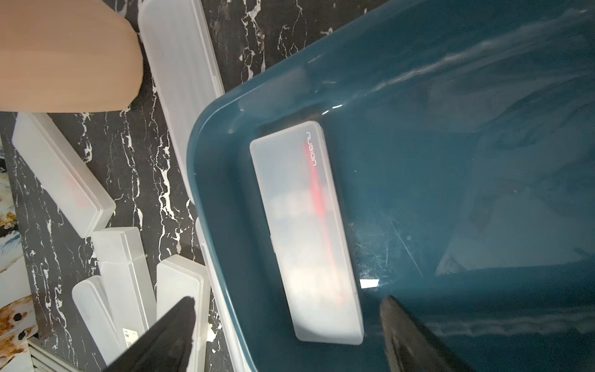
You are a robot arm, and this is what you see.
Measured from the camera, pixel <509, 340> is 0.169m away.
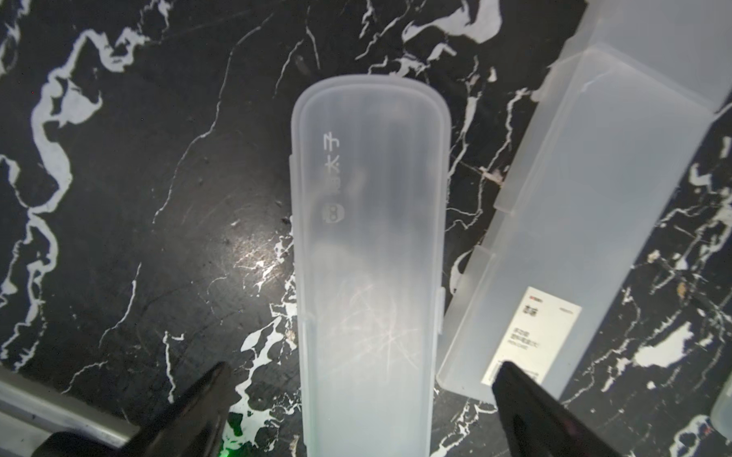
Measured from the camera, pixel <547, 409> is 0.073m away.
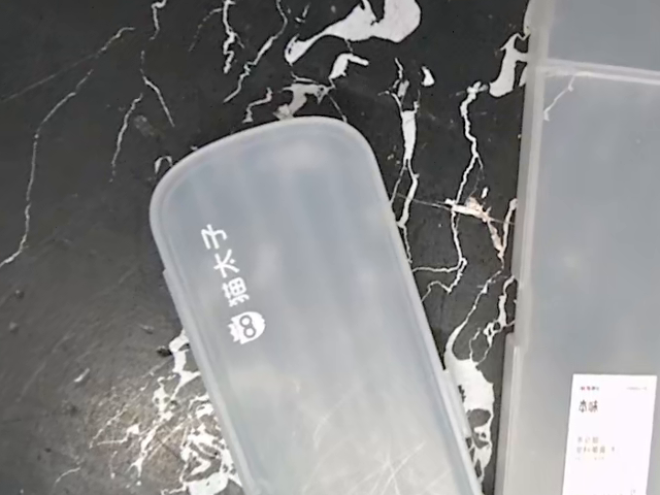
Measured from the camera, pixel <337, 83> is 0.251m away.
